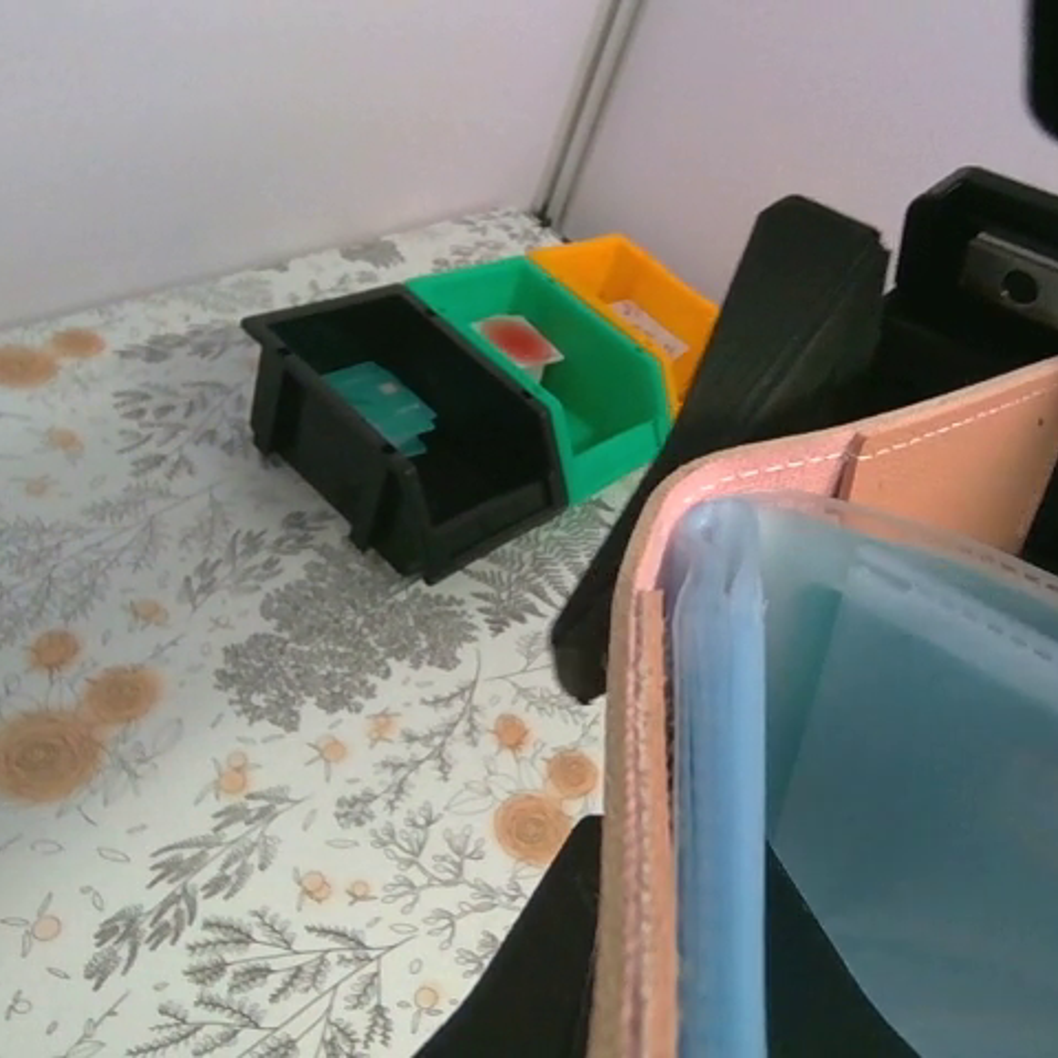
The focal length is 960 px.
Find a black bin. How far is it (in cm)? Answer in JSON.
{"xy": [474, 463], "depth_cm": 62.8}
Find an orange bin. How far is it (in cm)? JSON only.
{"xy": [605, 270], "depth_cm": 79.5}
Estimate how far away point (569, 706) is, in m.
0.533
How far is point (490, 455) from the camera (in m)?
0.620
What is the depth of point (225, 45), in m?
0.577
